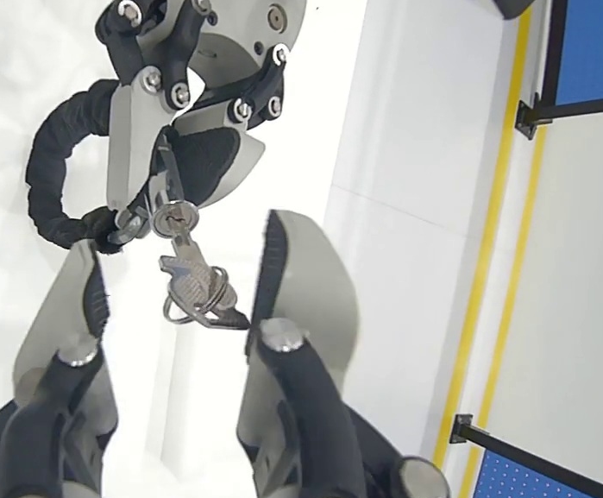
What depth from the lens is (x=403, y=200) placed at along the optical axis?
1.680 m

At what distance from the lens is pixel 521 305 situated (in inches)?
91.66

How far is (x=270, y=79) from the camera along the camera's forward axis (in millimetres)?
187

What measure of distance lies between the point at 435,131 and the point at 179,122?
1748 millimetres

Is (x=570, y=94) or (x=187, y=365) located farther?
(x=570, y=94)

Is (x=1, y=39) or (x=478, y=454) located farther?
(x=478, y=454)

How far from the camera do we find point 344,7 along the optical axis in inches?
22.71

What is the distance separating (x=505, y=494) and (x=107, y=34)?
2.411 m

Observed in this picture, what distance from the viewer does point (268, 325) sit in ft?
0.294

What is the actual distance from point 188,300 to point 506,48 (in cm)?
243.0

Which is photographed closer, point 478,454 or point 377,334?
point 377,334

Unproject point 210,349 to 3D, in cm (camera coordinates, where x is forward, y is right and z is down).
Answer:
(47.3, -10.6, 11.8)

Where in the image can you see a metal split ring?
(196, 312)

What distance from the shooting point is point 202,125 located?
0.179m

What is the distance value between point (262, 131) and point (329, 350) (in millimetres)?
459

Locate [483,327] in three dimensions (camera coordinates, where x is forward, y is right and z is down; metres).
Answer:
(2.220, 0.865, 0.383)

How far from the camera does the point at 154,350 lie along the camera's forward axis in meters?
0.452

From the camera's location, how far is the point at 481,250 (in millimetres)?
2141
